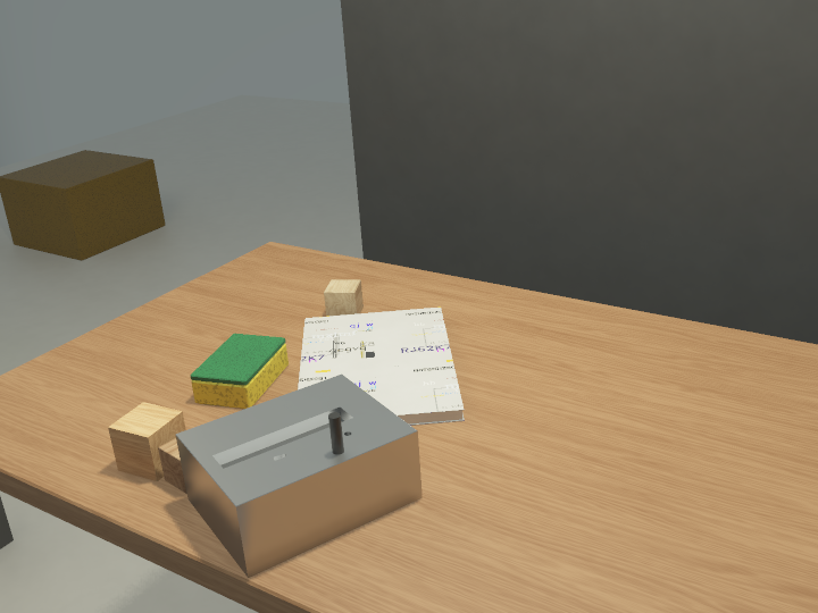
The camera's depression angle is 25°.
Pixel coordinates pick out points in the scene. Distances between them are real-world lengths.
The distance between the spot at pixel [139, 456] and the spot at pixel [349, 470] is 22.2 centimeters.
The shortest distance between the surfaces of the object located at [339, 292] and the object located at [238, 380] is 11.7 centimeters.
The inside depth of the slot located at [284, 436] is 1.2 centimeters.
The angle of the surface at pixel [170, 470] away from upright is 0°.
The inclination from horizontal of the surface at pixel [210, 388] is 88°.
